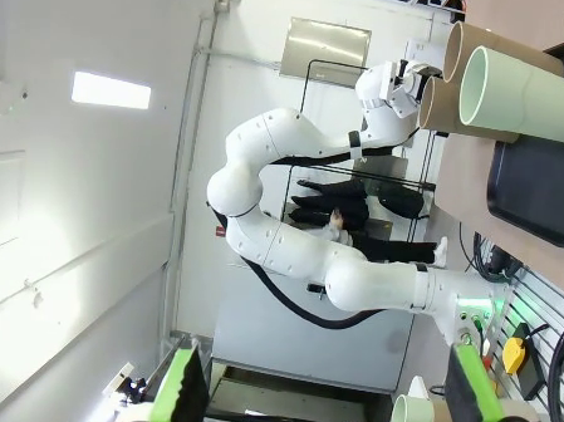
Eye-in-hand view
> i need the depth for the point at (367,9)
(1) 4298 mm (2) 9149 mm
(1) 4298 mm
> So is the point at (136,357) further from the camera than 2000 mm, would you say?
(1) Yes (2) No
(1) Yes
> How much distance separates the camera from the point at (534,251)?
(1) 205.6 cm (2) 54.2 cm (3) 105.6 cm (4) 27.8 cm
(2) 54.2 cm
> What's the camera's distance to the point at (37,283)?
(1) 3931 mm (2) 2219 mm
(2) 2219 mm
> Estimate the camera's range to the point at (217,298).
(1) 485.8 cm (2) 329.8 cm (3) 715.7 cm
(1) 485.8 cm
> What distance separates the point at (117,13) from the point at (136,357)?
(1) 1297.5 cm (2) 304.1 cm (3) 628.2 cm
(2) 304.1 cm
